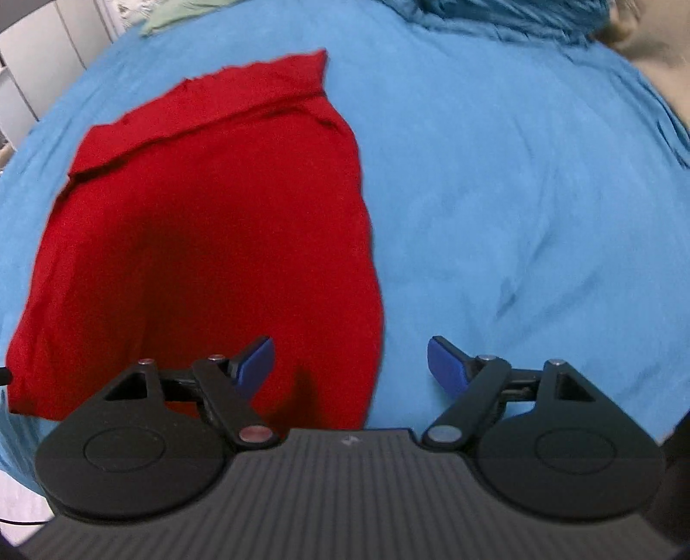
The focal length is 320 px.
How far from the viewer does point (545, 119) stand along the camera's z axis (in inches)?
11.58

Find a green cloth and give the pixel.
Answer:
(180, 18)

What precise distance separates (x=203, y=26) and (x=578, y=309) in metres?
1.15

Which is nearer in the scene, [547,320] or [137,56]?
[547,320]

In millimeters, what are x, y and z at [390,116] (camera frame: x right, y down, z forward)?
(43, -162, 310)

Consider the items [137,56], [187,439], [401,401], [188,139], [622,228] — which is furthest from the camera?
[137,56]

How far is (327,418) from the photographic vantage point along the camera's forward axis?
0.17m

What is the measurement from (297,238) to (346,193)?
5.6 centimetres

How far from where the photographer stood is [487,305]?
19.9 centimetres

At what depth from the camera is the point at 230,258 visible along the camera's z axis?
238mm

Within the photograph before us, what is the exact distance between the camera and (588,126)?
11.28 inches

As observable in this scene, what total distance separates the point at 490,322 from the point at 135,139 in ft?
1.57

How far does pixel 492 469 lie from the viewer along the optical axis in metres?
0.04

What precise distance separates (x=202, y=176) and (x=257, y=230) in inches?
4.12

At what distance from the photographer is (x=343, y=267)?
0.22 meters

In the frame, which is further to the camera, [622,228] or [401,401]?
[622,228]

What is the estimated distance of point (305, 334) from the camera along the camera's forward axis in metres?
0.20

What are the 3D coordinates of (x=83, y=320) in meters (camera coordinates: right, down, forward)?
(-0.249, 0.048, 0.220)
